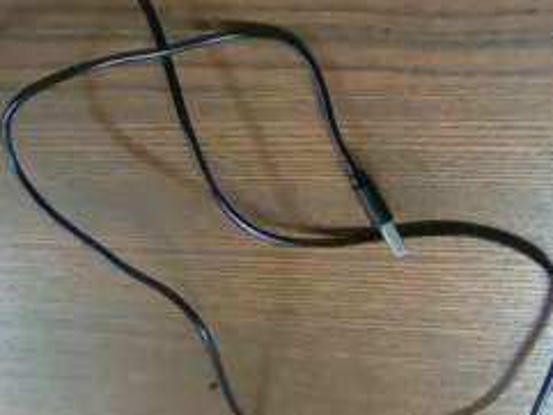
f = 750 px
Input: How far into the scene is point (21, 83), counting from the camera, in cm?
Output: 28.2
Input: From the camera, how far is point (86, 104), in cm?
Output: 28.1
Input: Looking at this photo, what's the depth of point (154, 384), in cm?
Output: 33.5
